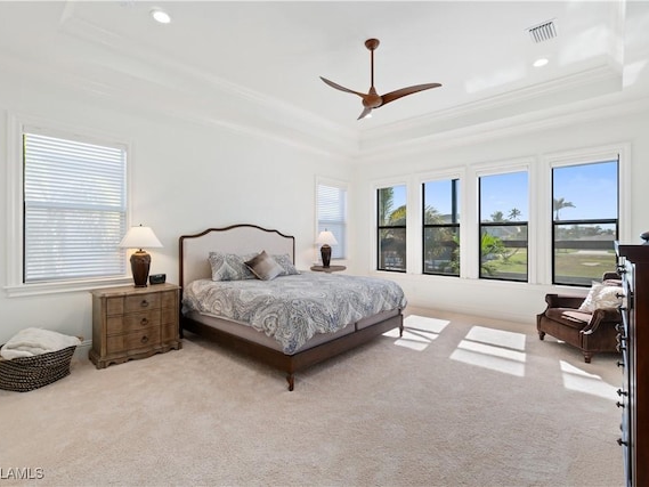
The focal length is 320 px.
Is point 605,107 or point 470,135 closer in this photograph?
point 605,107

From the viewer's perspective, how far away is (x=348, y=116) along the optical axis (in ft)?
17.3

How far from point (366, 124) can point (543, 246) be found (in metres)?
3.39

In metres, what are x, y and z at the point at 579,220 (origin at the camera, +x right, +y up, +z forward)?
(3.50, 0.31, 4.36)

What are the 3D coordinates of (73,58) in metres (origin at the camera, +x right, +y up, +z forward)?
(-2.42, 1.78, 3.16)

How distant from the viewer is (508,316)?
4.85 m

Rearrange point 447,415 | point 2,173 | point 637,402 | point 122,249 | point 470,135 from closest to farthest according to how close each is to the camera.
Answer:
point 637,402
point 447,415
point 2,173
point 122,249
point 470,135

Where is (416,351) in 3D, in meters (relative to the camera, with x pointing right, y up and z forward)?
(1.03, -1.20, 3.57)

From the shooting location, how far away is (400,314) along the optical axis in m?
4.16

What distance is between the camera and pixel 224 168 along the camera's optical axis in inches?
185

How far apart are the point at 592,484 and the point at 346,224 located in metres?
5.39

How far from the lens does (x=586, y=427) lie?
2125mm

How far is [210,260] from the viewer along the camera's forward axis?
14.0ft

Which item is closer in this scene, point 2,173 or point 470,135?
point 2,173

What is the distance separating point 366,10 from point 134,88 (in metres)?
2.65

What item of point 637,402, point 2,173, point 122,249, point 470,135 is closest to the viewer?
point 637,402

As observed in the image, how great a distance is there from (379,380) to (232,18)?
3478 mm

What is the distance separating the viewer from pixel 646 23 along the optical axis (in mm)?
2296

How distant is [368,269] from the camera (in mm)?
6630

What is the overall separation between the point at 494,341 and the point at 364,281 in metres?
1.72

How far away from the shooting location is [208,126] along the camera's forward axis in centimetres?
448

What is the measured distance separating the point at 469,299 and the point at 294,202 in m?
3.34

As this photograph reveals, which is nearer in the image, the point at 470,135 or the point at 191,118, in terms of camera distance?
the point at 191,118
